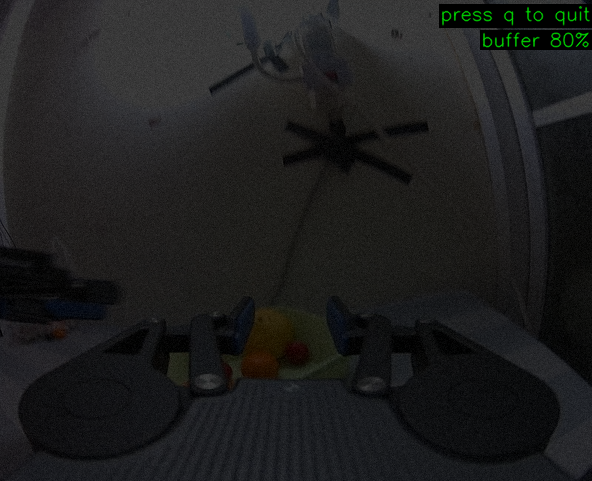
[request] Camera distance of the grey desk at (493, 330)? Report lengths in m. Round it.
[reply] 0.24 metres
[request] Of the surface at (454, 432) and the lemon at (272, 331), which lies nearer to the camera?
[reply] the surface at (454, 432)
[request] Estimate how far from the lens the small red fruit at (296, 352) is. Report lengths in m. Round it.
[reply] 0.28 metres
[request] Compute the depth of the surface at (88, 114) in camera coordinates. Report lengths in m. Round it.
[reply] 0.47 metres
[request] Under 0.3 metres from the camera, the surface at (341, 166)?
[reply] no
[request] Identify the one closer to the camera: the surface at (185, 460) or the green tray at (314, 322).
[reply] the surface at (185, 460)
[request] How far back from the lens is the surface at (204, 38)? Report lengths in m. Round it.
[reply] 0.41 metres
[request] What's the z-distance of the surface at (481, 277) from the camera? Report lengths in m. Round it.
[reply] 0.38 metres
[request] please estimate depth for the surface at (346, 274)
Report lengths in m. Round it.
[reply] 0.42 metres
